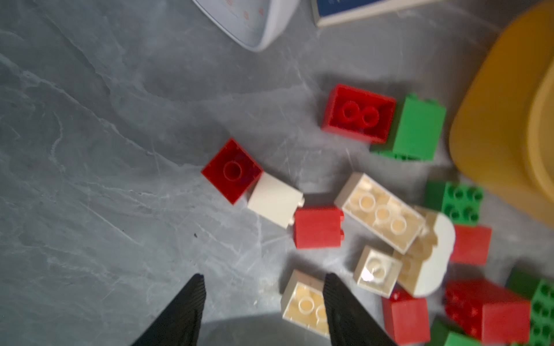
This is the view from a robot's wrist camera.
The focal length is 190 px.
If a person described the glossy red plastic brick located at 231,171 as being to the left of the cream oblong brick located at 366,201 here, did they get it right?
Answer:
Yes
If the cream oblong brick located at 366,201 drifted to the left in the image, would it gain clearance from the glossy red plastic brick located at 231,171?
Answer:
No
